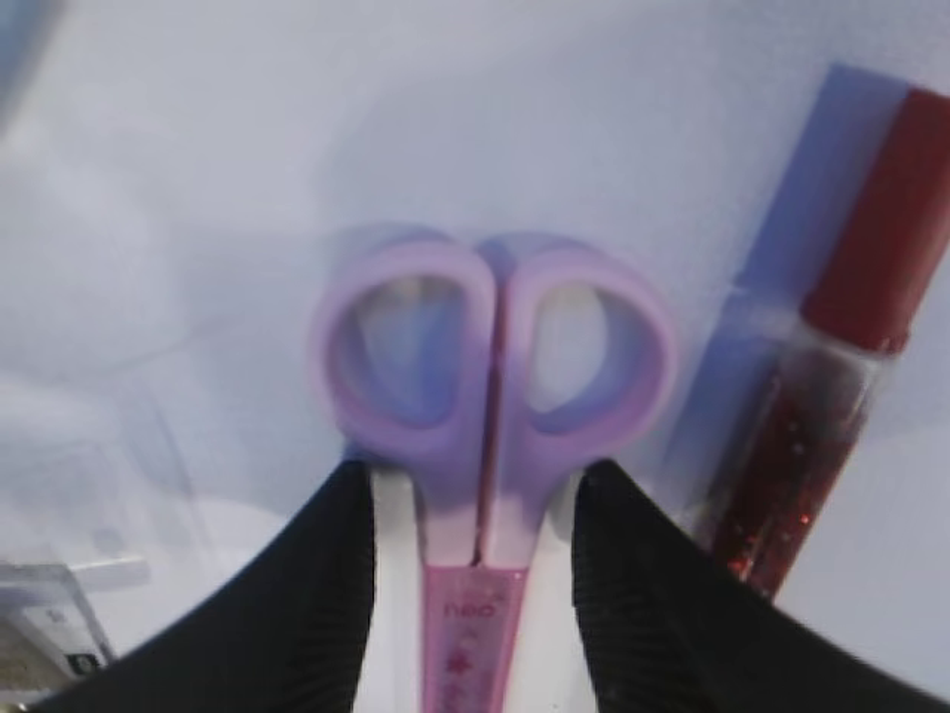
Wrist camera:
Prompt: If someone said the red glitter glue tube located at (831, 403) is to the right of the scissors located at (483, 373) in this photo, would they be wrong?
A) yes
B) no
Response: B

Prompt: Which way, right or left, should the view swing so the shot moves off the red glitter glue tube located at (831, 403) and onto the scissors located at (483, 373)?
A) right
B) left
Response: B

